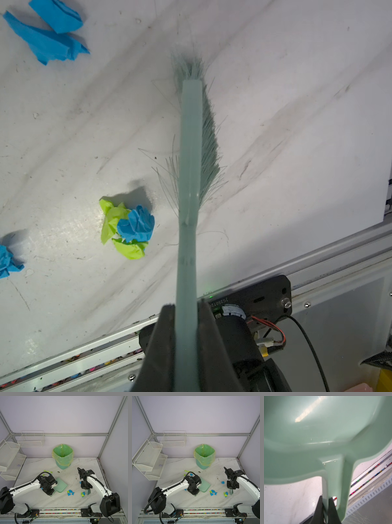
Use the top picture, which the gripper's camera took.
Between the spot at (x=262, y=309) and the spot at (x=339, y=360), the one that comes first in depth is the spot at (x=262, y=309).
A straight line from the spot at (x=258, y=331) to the spot at (x=339, y=360) would be 0.209 metres long.
The spot at (x=163, y=119) and the spot at (x=236, y=225) are 0.128 metres apart.
The vector from the spot at (x=262, y=309) to the spot at (x=223, y=291) has a length of 0.078 metres.
Measured from the camera, the spot at (x=163, y=119) is 0.179 metres away.
The depth of the spot at (x=223, y=291) is 0.274 metres.
From the look of it, the spot at (x=323, y=155) is 0.235 metres from the camera.
When the spot at (x=258, y=331) and the spot at (x=236, y=225) are compared by distance to the camera, the closer is the spot at (x=236, y=225).
